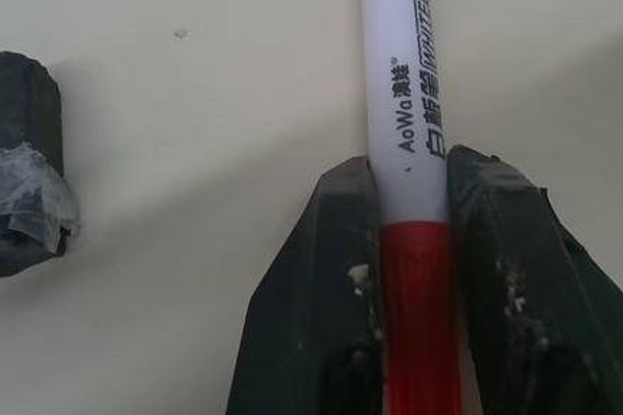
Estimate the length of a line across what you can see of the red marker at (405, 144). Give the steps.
Real span ~ 1.3 cm
Endpoints: (369, 147), (444, 142)
Span in the image = sqrt((444 - 369)**2 + (147 - 142)**2) = 75 px
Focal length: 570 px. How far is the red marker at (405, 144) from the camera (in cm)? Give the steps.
Depth = focal length * real span / span in the image = 570 * 1.3 / 75 = 9.9 cm
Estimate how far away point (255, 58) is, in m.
0.116
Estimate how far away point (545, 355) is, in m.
0.060
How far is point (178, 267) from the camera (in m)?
0.095
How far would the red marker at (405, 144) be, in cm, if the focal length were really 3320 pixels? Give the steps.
Depth = focal length * real span / span in the image = 3320 * 1.3 / 75 = 57.5 cm
